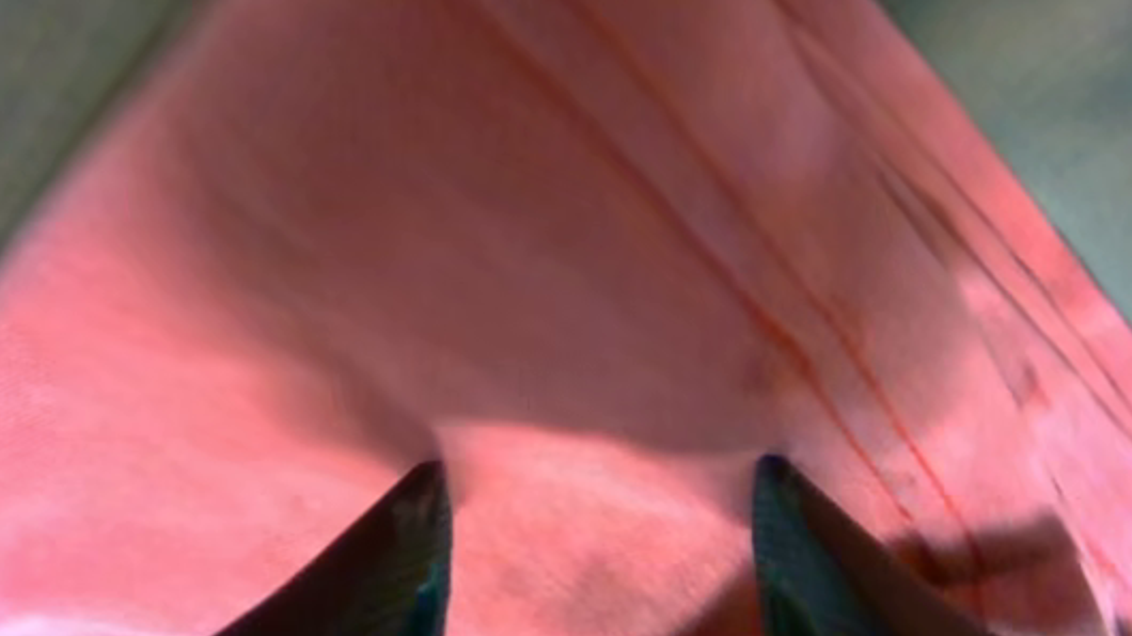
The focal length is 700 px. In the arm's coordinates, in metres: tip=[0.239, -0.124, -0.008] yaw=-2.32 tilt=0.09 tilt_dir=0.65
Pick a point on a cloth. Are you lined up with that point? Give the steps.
Cloth: at (543, 208)
Going straight down, the gripper lands at: (599, 481)
Gap right in the image ≈ -0.007 m
Gap up in the image ≈ 0.043 m
Image right, in the arm's axes = (cos(yaw), sin(yaw)) = (cos(-2.32), sin(-2.32)) = (-0.681, -0.732)
Image up, in the arm's axes = (-sin(yaw), cos(yaw)) = (0.732, -0.681)
Move = gap right · image right + gap up · image up = -0.007 · (-0.681, -0.732) + 0.043 · (0.732, -0.681) = (0.036, -0.024) m
Goal = tip + move = (0.239, -0.124) + (0.036, -0.024) = (0.275, -0.148) m
Length of the move = √(0.036² + (-0.024)²) = 0.043 m
Lined up (within 0.02 m)? 0.043 ≥ 0.02, so no
